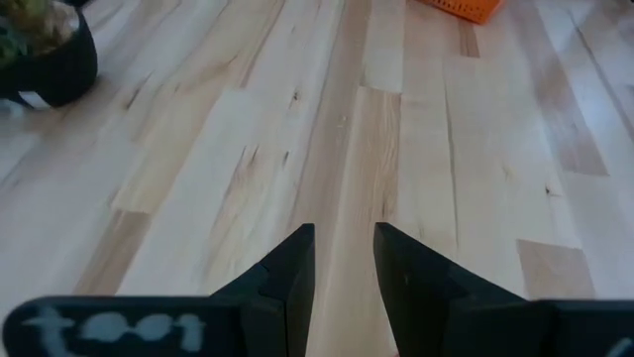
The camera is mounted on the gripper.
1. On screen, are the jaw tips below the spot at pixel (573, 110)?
Yes.
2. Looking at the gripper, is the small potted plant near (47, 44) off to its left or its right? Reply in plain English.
From the hand's current position, the small potted plant near (47, 44) is to the left.
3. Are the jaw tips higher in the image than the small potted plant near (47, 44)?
No.
